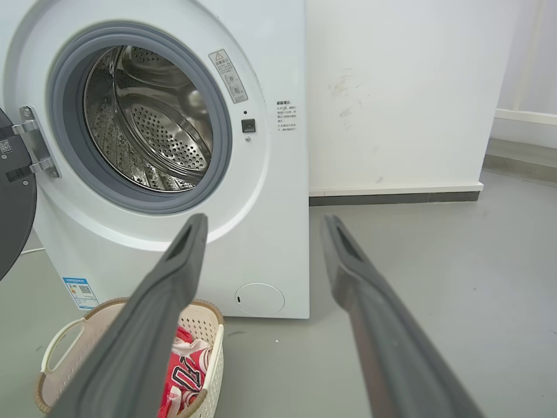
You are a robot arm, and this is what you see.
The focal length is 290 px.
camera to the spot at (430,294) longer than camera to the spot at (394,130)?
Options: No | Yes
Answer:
No
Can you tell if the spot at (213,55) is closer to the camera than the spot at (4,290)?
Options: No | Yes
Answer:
Yes
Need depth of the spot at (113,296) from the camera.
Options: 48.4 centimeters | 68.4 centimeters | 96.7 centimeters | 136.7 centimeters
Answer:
68.4 centimeters
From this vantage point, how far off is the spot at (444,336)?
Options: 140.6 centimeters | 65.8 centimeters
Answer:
65.8 centimeters
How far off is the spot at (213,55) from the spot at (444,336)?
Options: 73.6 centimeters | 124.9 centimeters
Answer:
73.6 centimeters
